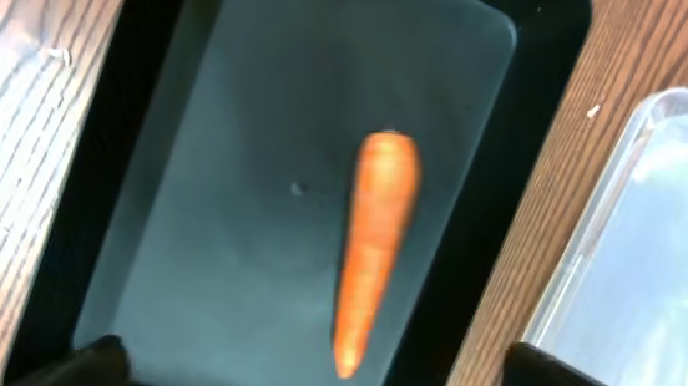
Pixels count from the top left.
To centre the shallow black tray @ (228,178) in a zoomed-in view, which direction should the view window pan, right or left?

left

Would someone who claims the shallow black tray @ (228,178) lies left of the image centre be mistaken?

no

